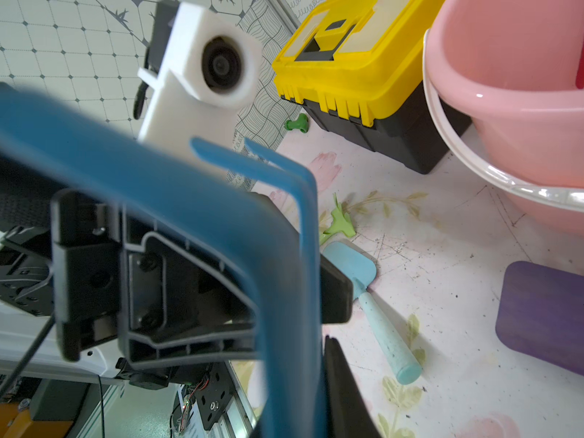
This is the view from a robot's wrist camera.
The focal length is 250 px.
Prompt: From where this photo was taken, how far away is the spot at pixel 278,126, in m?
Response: Somewhere near 0.764 meters.

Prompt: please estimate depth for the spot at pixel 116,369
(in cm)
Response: It's roughly 38.0 centimeters from the lens.

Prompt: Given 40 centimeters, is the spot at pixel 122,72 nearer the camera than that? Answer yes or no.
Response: No.

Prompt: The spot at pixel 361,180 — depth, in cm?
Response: 42.4 centimeters or so.

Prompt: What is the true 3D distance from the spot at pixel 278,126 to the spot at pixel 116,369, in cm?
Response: I'd say 64.5 centimeters.

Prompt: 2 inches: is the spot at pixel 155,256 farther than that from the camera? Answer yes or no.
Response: Yes.

